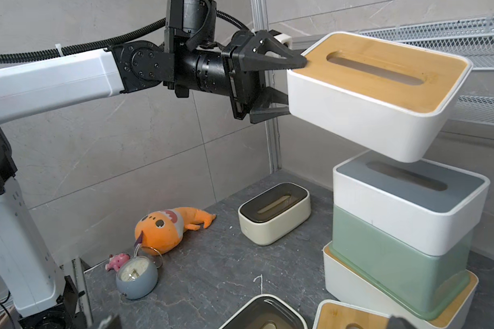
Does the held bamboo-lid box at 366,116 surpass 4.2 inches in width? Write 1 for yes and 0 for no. 1
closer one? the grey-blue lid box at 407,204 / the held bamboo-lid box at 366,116 the held bamboo-lid box
